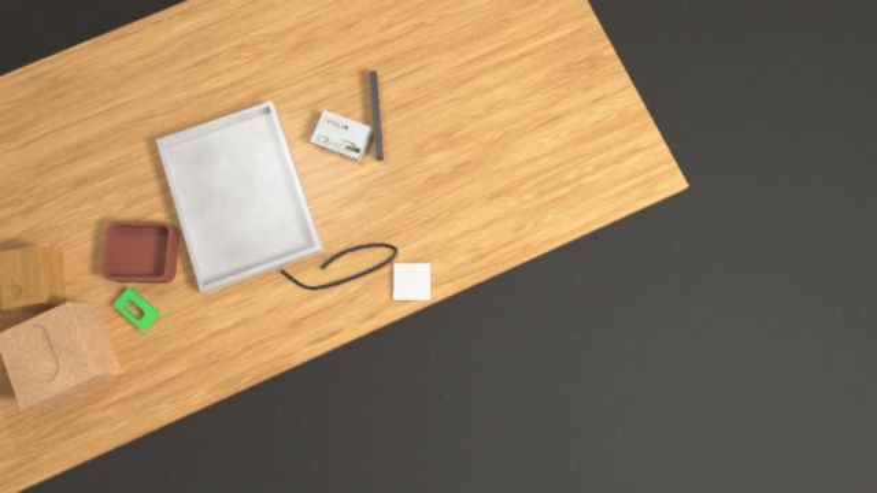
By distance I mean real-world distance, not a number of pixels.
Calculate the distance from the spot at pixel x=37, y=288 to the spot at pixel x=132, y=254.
0.138 m
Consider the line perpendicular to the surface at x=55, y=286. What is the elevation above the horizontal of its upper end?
0 deg
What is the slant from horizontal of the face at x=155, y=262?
0 deg
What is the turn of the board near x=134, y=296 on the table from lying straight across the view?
39 deg
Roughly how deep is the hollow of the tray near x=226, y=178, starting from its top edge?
0.019 m
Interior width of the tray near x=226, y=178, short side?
0.184 m
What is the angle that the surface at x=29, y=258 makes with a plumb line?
90 deg
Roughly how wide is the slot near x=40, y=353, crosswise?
0.039 m
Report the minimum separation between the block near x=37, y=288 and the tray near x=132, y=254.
0.075 m
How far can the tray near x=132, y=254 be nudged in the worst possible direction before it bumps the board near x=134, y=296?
0.009 m
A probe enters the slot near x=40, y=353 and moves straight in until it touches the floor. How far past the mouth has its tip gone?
0.005 m
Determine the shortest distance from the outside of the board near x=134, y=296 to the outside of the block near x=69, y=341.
0.028 m
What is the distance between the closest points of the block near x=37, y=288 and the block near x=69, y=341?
0.022 m
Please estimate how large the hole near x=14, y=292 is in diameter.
0.025 m
